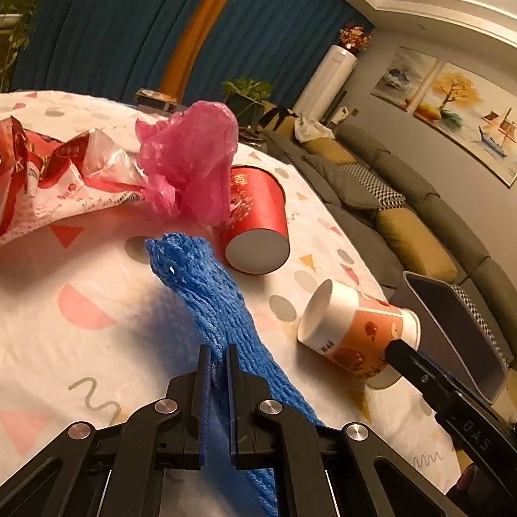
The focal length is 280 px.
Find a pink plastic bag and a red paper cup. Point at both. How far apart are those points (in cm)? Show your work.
Pink plastic bag: pixel (190, 159), depth ≈ 19.8 cm
Red paper cup: pixel (259, 218), depth ≈ 20.0 cm
Difference across the image ≈ 7.0 cm
Depth difference = 20.0 − 19.8 = 0.2 cm
Total distance = √(difference across the image² + depth difference²) = √(7.0² + 0.2²) = 7.0 cm
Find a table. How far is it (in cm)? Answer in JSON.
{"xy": [7, 360], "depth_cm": 10.5}
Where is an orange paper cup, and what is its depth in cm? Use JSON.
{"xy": [355, 333], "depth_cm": 16.6}
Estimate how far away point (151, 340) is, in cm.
15.3
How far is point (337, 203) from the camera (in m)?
1.53
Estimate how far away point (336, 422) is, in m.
0.17
